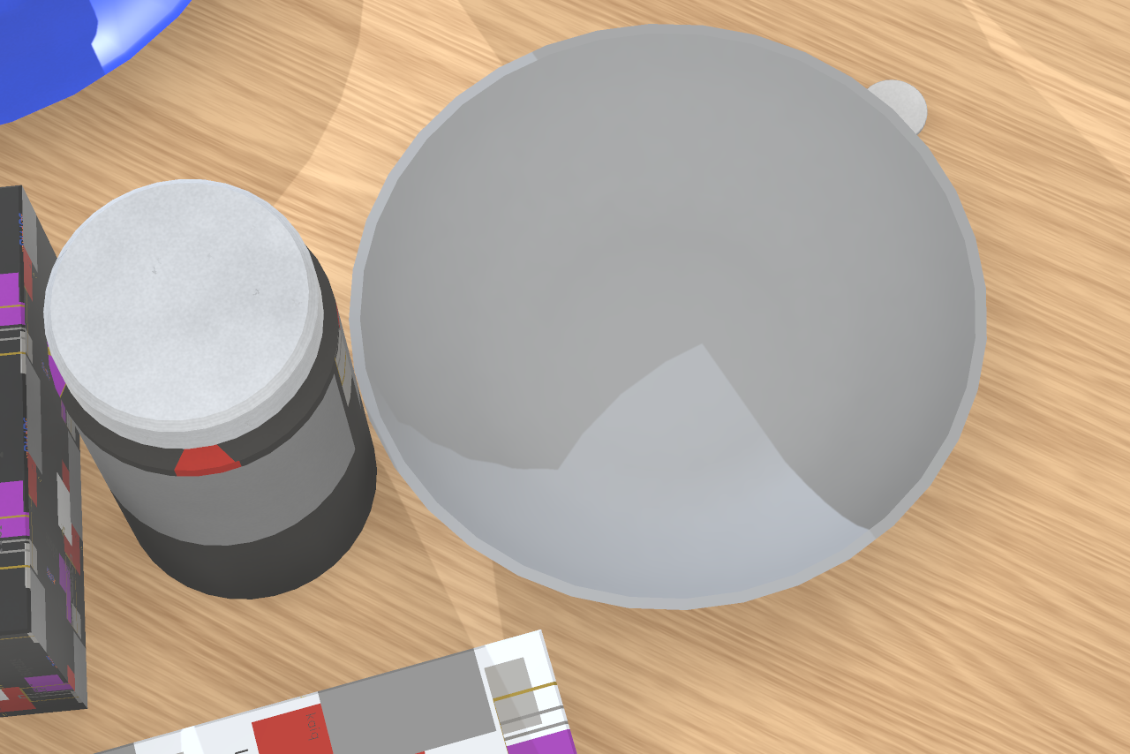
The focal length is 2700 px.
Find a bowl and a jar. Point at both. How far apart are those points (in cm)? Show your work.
Bowl: pixel (667, 316), depth: about 74.8 cm
Jar: pixel (213, 386), depth: about 61.1 cm
Difference across the image: about 11.0 cm
Depth difference = 74.8 - 61.1 = 13.7 cm
Total distance = sqrt(difference across the image^2 + depth difference^2) = sqrt(11.0^2 + 13.7^2) = 17.6 cm
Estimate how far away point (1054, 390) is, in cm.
74.1
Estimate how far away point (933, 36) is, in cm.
78.3
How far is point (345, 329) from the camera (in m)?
0.753
